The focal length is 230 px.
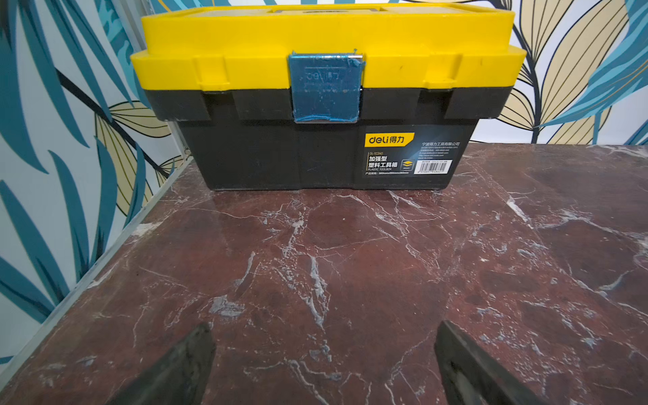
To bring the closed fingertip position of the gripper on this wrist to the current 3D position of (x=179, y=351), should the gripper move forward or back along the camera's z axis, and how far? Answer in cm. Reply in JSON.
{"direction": "back", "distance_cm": 2.1}

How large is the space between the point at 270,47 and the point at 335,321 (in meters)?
0.23

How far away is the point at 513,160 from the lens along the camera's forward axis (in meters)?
0.36

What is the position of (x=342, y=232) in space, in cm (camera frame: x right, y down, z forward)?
(2.3, 3.3, 26.0)

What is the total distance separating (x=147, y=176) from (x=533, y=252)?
53.3 cm

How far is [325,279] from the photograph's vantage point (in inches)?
8.63

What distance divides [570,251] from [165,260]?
1.401ft

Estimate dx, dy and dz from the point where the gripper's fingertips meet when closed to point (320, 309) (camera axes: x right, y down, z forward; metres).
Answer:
(-0.001, 0.038, 0.104)

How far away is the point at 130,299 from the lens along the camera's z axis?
0.21 meters

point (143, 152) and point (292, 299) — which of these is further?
point (143, 152)

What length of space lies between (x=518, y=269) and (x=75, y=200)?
1.618 feet

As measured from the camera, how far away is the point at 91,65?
283 millimetres

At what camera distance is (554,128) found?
1.371 ft

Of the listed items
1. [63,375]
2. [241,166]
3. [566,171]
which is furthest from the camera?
[566,171]

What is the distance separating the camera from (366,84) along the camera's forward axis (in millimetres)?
206

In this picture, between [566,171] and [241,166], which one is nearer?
[241,166]

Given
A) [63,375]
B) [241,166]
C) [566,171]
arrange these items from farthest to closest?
[566,171] > [241,166] > [63,375]

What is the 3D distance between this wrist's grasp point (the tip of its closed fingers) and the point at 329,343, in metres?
0.10

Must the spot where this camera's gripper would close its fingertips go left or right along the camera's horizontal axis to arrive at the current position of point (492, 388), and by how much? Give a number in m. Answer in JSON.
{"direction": "right", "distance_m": 0.048}

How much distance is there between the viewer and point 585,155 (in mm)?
367

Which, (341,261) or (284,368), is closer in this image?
(284,368)

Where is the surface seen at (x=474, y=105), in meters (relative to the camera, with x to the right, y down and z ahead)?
(0.146, -0.087, 0.218)

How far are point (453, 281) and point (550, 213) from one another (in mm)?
178

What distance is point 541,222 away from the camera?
0.27 m

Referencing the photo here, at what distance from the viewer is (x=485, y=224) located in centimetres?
26.7

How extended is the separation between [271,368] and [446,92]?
269 millimetres

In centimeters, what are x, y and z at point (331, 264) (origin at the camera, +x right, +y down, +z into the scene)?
(0.9, 5.9, 23.1)
